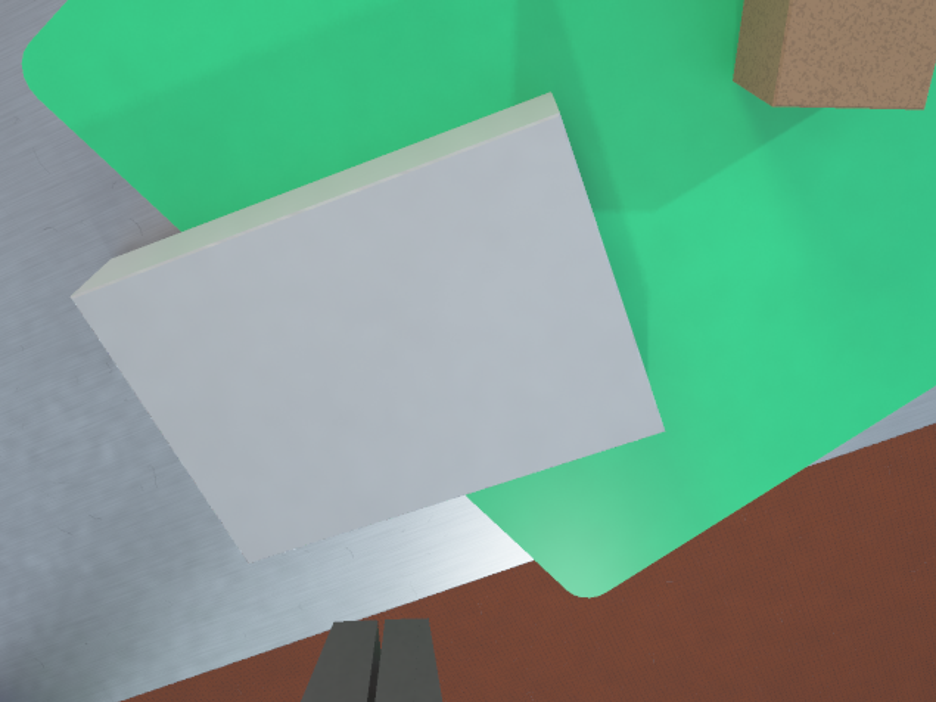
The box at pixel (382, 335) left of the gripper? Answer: yep
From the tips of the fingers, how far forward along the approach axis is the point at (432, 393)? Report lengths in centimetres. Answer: 19.2 centimetres
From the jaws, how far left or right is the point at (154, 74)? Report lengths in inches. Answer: left by 3.7 inches
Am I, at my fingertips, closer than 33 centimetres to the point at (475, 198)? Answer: yep
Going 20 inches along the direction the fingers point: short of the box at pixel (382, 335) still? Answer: nope
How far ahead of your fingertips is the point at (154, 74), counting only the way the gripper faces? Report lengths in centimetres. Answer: 23.2 centimetres
